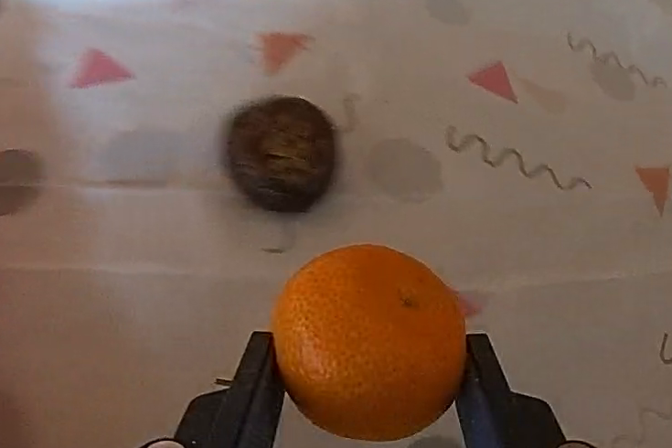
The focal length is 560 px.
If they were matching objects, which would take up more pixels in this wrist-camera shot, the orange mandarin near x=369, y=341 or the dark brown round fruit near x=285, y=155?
the orange mandarin
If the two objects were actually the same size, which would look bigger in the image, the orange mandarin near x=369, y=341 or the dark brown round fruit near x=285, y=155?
the orange mandarin
